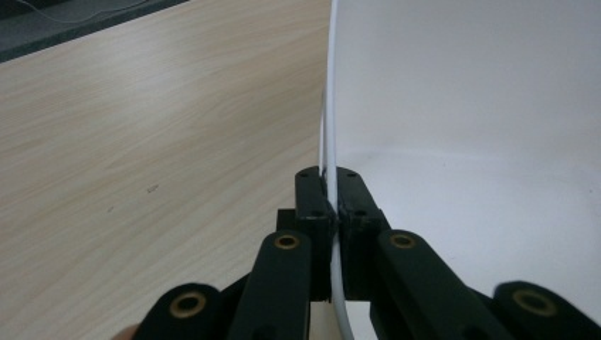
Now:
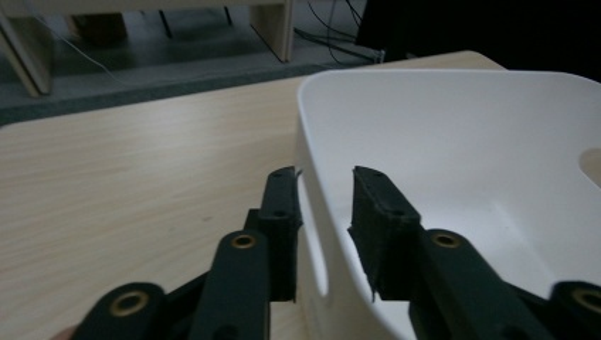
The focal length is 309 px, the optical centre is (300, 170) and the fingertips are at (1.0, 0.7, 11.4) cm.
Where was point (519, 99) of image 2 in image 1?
out of view
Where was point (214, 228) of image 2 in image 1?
[163, 200]
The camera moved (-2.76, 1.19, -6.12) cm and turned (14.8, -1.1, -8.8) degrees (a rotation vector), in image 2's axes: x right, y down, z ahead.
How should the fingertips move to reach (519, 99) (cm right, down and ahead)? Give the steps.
In image 1: out of view, so can't triangulate
Estimated depth ≈ 26.9 cm
Right of the camera ≈ 19.3 cm
Down from the camera ≈ -6.2 cm
Offset = (right, down, depth) - fingertips = (19.3, -6.2, 26.9) - (1.0, 0.7, 11.4) = (18.3, -6.9, 15.5) cm
Between the fingers? no
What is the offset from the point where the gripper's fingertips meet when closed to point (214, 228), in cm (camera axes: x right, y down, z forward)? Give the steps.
In image 1: (163, 200)
Lens distortion: small
Corrected for the turn = (163, 200) rotated by (-14.8, 1.1, 8.8) degrees = (154, 261)
Shift in x = 154 - 214 = -60 px
Pixels from centre = 154 - 300 = -146 px
Depth = (focal length * move right - pixels from centre * move ahead) / shift = (309 * (-2.76) - (-146) * (-6.12)) / (-60) = (-852.84 - 893.52) / (-60) = -1746.36 / (-60) = 29.1 cm
Right of the camera = (x - centre x) * depth / focal length = (214 - 300) * 29.1 / 309 = -8.1 cm
Down from the camera = (y - centre y) * depth / focal length = (228 - 170) * 29.1 / 309 = 5.5 cm
Offset = (right, down, depth) - fingertips = (-8.1, 5.5, 29.1) - (1.0, 0.7, 11.4) = (-9.1, 4.8, 17.7) cm
Between the fingers? no
